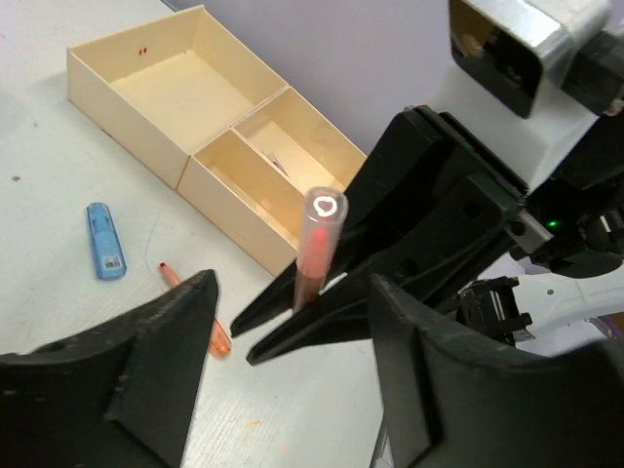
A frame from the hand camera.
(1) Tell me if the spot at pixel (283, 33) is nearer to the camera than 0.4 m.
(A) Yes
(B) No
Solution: (B) No
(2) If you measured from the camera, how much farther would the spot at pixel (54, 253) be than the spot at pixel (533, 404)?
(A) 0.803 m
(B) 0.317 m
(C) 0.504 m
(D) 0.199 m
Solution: (B) 0.317 m
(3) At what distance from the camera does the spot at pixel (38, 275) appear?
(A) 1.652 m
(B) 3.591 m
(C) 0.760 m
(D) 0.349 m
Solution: (D) 0.349 m
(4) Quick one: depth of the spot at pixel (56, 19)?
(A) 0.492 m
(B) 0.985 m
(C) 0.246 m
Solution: (A) 0.492 m
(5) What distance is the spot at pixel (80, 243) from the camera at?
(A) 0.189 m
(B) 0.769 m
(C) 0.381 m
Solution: (C) 0.381 m
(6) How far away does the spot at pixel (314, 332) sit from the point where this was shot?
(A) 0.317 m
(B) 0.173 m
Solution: (B) 0.173 m
